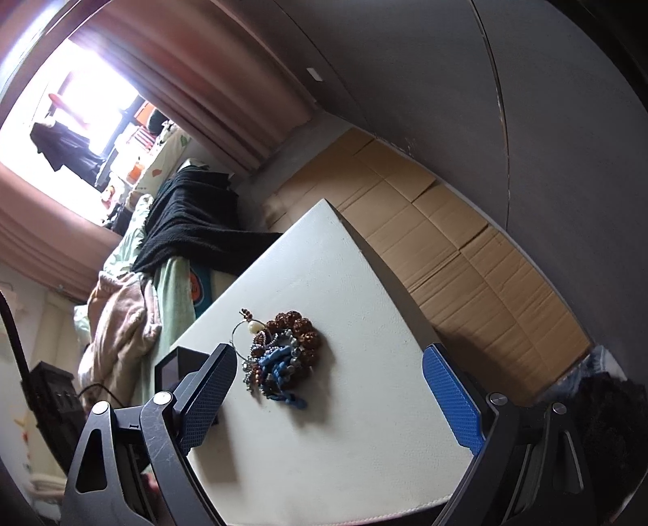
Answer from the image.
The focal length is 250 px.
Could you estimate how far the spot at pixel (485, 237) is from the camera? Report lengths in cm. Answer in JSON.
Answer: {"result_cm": 59.6}
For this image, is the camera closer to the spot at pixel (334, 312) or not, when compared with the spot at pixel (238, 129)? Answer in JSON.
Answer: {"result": true}
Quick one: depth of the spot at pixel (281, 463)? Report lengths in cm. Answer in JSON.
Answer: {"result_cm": 21.2}
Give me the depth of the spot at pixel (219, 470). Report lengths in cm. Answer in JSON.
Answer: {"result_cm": 25.0}
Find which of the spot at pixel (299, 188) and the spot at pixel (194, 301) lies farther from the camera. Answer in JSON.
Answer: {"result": "spot at pixel (299, 188)"}
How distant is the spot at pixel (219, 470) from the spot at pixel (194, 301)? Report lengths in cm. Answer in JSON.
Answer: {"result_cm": 50.6}
